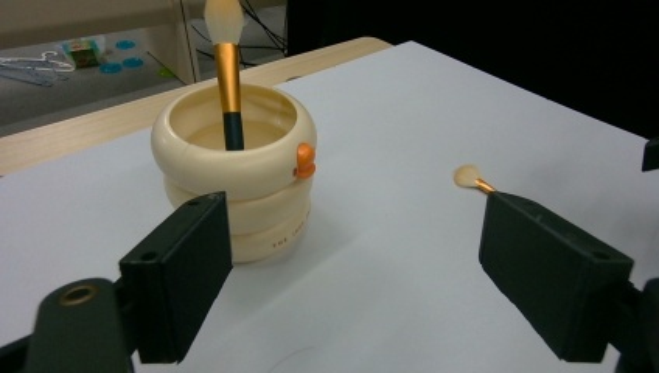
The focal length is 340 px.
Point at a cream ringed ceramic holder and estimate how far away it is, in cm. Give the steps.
Position in the image: (261, 174)
Endpoints: (163, 173), (313, 173)
Apparent span = 313 - 163 = 150 px
Real span ≈ 8.8 cm
Distance = focal length * real span / apparent span = 340 * 8.8 / 150 = 19.9 cm
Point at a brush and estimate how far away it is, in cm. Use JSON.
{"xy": [226, 30], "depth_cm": 22.2}
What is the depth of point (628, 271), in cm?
6.5
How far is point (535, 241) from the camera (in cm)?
8.0
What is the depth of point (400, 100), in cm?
45.6
